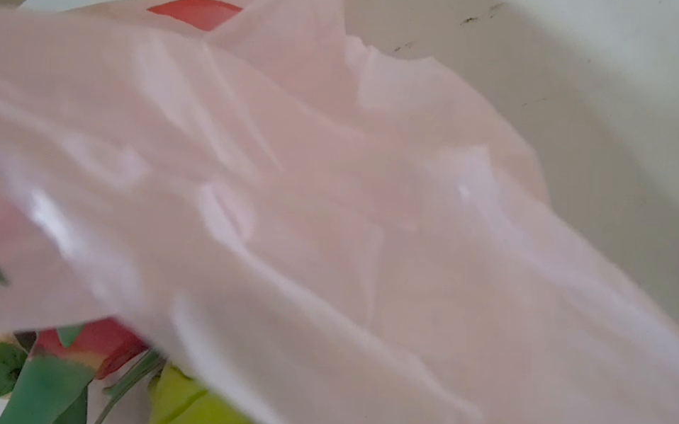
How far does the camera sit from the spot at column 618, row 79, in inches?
9.4 in

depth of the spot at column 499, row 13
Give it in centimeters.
27.3 cm

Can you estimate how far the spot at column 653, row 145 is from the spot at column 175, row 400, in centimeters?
24.3 cm

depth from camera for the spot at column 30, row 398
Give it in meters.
0.230 m

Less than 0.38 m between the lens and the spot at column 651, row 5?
yes

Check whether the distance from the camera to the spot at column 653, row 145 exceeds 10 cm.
yes

